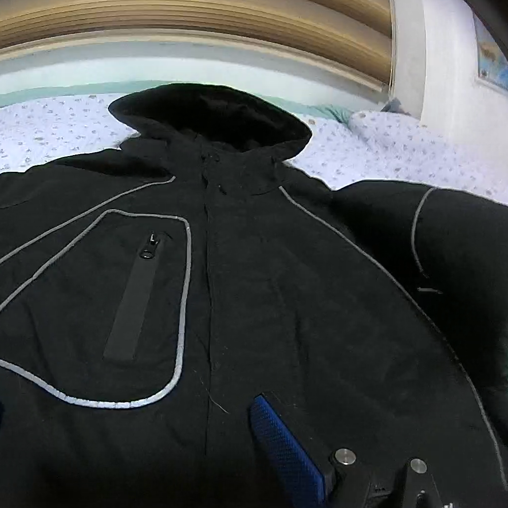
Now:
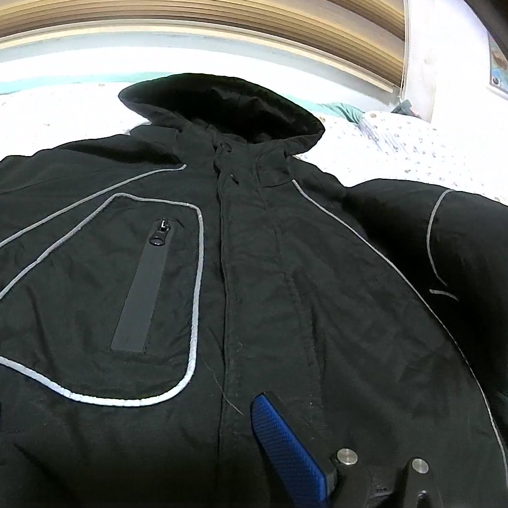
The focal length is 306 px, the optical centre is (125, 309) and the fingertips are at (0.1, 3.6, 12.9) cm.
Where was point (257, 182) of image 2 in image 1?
[245, 190]
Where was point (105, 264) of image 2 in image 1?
[97, 277]
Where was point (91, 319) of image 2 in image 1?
[85, 328]
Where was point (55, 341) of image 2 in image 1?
[50, 349]
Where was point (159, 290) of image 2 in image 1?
[149, 300]
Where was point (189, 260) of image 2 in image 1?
[177, 271]
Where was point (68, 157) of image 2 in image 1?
[61, 173]
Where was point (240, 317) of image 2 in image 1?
[226, 323]
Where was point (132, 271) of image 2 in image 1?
[123, 283]
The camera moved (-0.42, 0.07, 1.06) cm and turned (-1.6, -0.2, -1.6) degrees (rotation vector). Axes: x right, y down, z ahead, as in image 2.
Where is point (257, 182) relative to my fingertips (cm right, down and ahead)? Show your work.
Match in image 1: (245, 190)
Lens distortion: too large to triangulate
Estimated depth ≈ 26.3 cm
Right of the camera ≈ 13.0 cm
Down from the camera ≈ -12.5 cm
Offset = (right, down, depth) − fingertips = (13.0, -12.5, 26.3) − (0.1, 3.6, 12.9) = (12.9, -16.1, 13.4) cm
If I closed now, would that point be between the fingertips? no
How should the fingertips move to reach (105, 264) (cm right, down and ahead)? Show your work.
Match in image 1: (97, 277)
Lens distortion: small
Without the rotation = (97, 277) rotated by (1.6, 0.2, 1.6) degrees = (99, 268)
Shift in x = 99 − 105 = -6 px, too small to triangulate
Estimated depth ≈ 17.9 cm
Right of the camera = (x − centre x) × depth ÷ focal length = (105 − 125) × 17.9 ÷ 306 = -1.2 cm
Down from the camera = (y − centre y) × depth ÷ focal length = (264 − 309) × 17.9 ÷ 306 = -2.6 cm
Offset = (right, down, depth) − fingertips = (-1.2, -2.6, 17.9) − (0.1, 3.6, 12.9) = (-1.3, -6.2, 5.0) cm
If I closed now, would that point be between the fingertips? no
